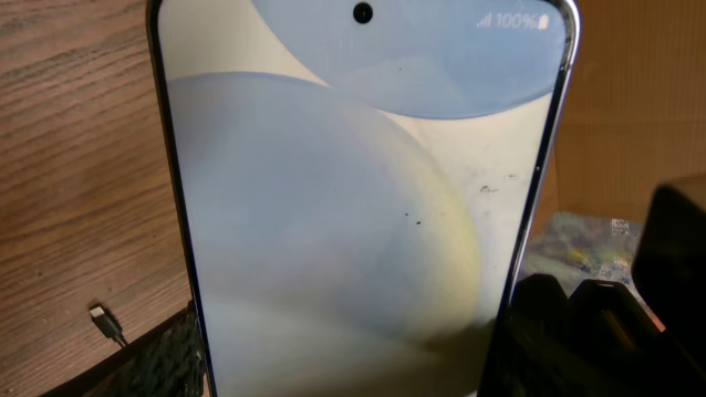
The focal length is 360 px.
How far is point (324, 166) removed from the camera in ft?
0.238

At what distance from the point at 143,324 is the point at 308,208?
0.289m

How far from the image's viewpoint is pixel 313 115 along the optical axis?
6.9cm

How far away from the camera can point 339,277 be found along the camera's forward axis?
0.267ft

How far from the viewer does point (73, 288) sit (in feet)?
0.851

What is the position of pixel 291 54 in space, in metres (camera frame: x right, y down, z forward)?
(-0.011, -0.026, 0.065)

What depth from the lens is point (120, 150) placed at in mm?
269

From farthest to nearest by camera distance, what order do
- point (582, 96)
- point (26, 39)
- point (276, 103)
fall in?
point (582, 96) > point (26, 39) > point (276, 103)

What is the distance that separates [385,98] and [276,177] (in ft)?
0.087

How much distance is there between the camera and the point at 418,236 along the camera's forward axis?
7.8 cm

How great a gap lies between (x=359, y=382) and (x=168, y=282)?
0.262 metres

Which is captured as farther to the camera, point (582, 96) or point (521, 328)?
point (582, 96)

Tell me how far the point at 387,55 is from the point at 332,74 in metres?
0.011

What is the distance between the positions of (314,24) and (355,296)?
2.27 inches

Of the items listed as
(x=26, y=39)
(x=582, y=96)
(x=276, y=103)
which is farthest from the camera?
(x=582, y=96)

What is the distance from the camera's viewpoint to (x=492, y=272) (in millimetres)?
82

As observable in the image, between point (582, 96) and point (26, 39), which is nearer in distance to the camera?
point (26, 39)

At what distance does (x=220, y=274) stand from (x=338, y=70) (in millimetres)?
51

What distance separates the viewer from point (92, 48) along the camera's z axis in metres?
0.251

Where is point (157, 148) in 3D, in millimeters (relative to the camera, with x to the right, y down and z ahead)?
(-155, -40, 285)

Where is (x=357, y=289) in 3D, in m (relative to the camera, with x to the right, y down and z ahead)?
(0.001, 0.021, 0.082)

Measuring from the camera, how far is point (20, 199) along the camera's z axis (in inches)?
9.28

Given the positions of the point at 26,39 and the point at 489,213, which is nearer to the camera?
the point at 489,213
